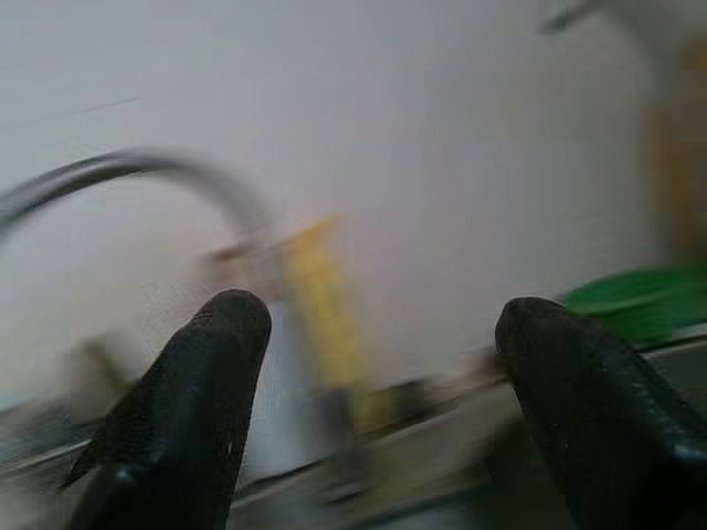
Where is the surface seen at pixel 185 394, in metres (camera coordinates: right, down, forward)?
(-0.024, 0.018, 0.062)

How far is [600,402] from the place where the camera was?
6.6cm

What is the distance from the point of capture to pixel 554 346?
78 millimetres

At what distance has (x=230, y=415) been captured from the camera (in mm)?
72

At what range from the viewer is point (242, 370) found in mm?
78

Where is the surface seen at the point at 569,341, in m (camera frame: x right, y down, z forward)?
(0.036, 0.013, 0.075)

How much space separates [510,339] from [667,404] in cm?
3.7

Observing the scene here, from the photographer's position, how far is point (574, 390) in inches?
2.81

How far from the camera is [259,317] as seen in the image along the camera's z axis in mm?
96

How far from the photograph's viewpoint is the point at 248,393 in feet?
0.271

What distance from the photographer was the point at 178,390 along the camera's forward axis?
0.203ft

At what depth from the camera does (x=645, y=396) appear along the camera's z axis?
0.061 m

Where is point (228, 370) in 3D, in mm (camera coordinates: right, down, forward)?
(-21, 17, 72)
